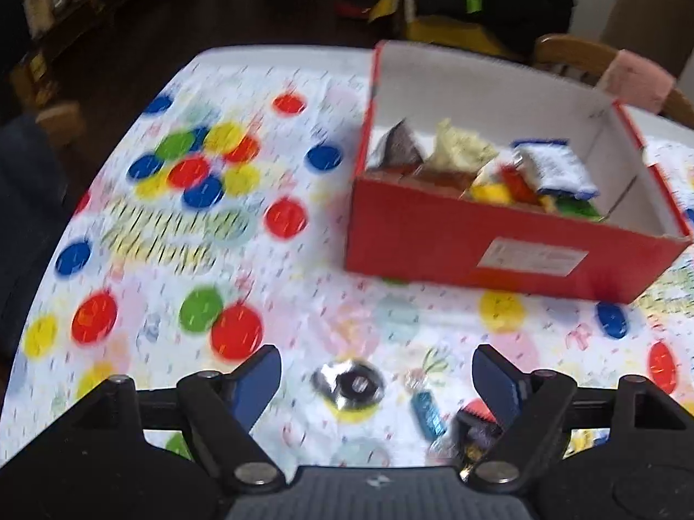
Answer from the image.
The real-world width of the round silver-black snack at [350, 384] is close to 4.8 cm.
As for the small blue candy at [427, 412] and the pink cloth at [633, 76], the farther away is the pink cloth.
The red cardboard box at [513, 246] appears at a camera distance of 28.5 cm.
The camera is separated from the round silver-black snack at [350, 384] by 27.4 cm.
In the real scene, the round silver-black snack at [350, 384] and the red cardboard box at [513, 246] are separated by 15.1 cm, point to point.
